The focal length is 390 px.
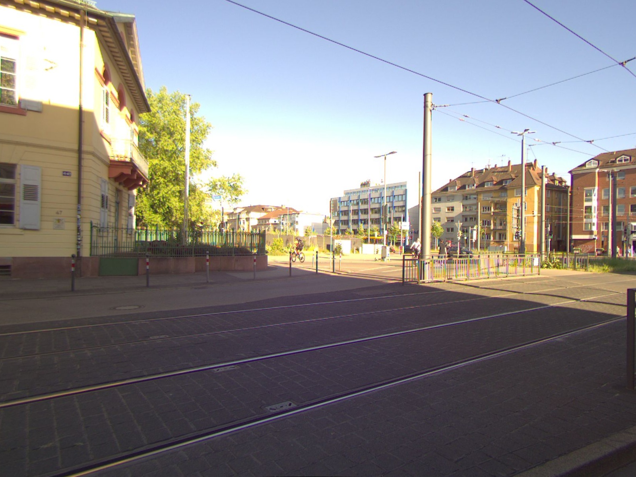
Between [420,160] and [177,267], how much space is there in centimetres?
1012

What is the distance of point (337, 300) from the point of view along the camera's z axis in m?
9.07

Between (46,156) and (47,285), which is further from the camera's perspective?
(46,156)

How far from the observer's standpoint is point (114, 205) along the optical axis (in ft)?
61.8

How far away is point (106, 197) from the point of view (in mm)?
16455

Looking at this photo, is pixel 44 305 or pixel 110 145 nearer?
pixel 44 305

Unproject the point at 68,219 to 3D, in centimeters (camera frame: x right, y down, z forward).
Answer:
(-871, -62, 1349)

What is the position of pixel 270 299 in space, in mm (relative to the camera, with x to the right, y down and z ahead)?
(-1074, 1336, 8839)

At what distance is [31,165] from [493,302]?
1452cm

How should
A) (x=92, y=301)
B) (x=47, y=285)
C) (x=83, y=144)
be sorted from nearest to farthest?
(x=92, y=301)
(x=47, y=285)
(x=83, y=144)

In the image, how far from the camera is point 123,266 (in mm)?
14564

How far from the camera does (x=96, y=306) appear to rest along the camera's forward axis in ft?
26.8

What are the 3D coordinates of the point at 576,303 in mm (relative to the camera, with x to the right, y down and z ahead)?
(6029, 1452, 9211)

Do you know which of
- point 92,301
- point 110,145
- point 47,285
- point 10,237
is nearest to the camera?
point 92,301

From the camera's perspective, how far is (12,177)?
12.7m

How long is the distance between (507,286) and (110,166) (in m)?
15.7

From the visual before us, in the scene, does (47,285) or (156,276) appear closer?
(47,285)

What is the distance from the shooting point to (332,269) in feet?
62.0

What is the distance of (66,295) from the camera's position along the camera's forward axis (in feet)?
32.2

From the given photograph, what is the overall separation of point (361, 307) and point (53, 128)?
12.2m

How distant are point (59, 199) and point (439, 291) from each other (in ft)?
42.0

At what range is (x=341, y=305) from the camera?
8.31 meters

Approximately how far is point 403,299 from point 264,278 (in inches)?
261
